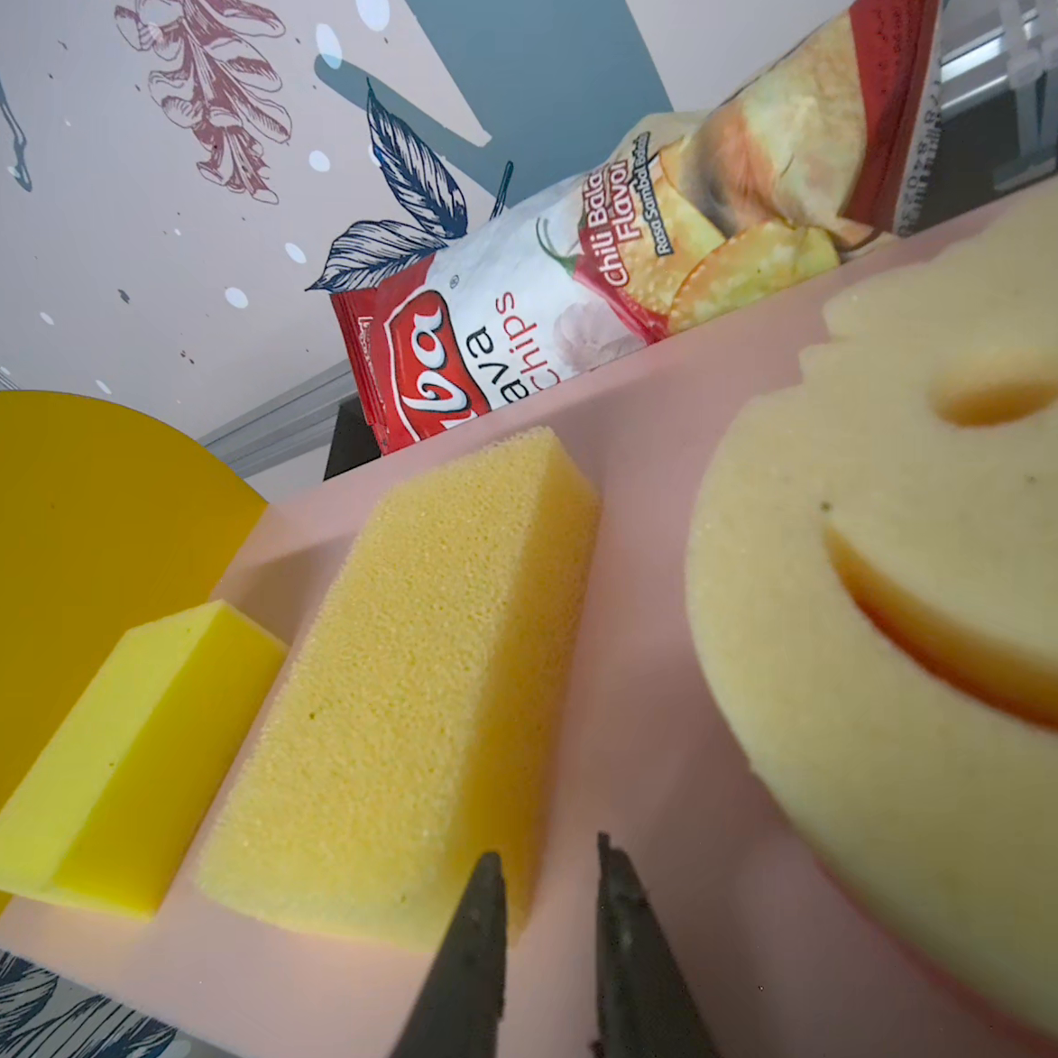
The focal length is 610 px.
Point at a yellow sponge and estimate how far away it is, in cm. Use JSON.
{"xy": [393, 776], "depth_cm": 11.5}
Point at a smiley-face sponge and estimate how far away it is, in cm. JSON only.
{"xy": [1054, 561], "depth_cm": 6.2}
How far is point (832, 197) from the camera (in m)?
0.168
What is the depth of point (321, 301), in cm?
40.4
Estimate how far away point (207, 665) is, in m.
0.198
